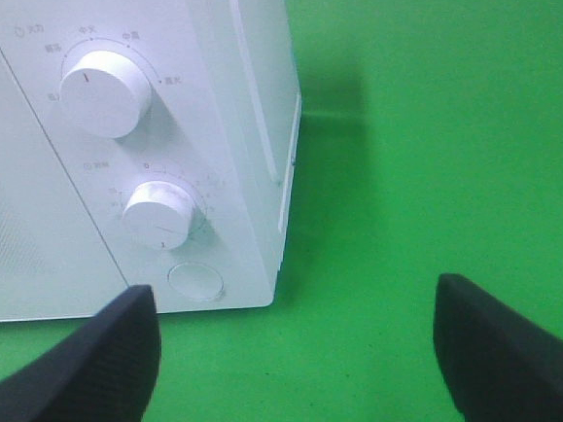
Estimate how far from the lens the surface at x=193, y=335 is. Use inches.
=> 13.1 in.
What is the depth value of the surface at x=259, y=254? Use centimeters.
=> 30.1 cm.
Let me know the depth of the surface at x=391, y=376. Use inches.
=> 11.6 in.
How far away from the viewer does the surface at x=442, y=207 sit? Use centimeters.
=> 40.6 cm.
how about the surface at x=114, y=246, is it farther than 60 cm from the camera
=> No.
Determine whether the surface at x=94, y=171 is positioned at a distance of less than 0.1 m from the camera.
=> No.
